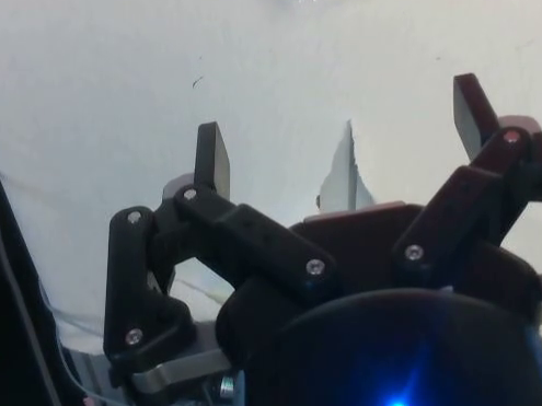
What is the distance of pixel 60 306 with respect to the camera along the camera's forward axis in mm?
854

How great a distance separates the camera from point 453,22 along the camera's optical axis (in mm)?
596

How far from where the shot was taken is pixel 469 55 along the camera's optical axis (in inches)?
24.30

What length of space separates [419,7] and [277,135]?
0.182m

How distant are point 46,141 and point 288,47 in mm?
269

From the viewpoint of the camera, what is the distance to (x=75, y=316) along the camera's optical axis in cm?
86.3

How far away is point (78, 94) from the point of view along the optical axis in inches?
25.47

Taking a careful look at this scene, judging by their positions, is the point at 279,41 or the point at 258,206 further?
the point at 258,206

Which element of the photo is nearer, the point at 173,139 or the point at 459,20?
the point at 459,20

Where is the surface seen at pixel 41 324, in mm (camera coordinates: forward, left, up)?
(1040, 360, -190)

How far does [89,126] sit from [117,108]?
1.50 inches

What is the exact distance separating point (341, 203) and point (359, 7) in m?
0.224

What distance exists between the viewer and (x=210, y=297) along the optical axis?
819 mm

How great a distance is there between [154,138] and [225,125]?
75mm

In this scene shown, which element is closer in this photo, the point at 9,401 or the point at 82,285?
the point at 82,285

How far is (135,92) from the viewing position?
64.5 cm

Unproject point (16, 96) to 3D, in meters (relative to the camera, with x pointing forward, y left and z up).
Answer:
(0.649, 0.248, 0.104)

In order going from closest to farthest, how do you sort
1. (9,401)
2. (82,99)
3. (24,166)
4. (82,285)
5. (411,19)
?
(411,19), (82,99), (24,166), (82,285), (9,401)

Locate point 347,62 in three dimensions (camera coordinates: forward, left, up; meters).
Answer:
(0.622, -0.071, 0.130)

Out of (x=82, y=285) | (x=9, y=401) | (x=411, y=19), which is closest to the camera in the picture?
(x=411, y=19)

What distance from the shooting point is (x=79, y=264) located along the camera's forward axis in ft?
2.630

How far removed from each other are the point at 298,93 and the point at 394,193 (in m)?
0.164

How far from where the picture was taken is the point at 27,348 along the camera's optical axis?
113.0cm
